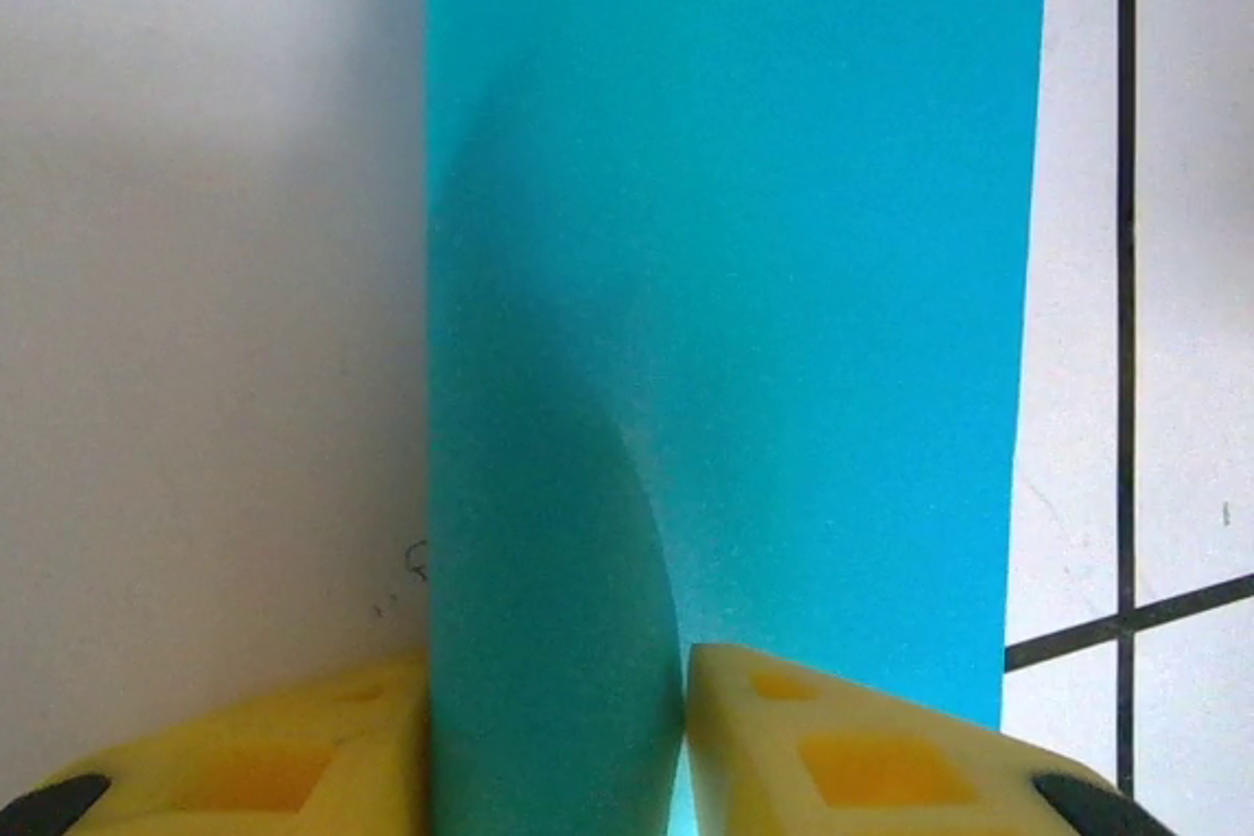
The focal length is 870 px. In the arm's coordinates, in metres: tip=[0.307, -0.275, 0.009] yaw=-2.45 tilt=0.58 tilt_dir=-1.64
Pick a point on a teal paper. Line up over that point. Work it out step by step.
Teal paper: at (732, 88)
Going straight down, the gripper lands at: (562, 683)
Gap right in the picture ≈ 0.020 m
Gap up in the picture ≈ 0.065 m
Picture right, in the arm's axes = (cos(yaw), sin(yaw)) = (cos(-2.45), sin(-2.45)) = (-0.770, -0.638)
Picture up, in the arm's axes = (-sin(yaw), cos(yaw)) = (0.638, -0.770)
Move = gap right * picture right + gap up * picture up = 0.020 * (-0.770, -0.638) + 0.065 * (0.638, -0.770) = (0.026, -0.063) m
New position = tip + move = (0.307, -0.275) + (0.026, -0.063) = (0.333, -0.338) m
Distance to move = sqrt(0.026^2 + (-0.063)^2) = 0.068 m
Already lined up (within 0.02 m)? 0.068 >= 0.02, so no
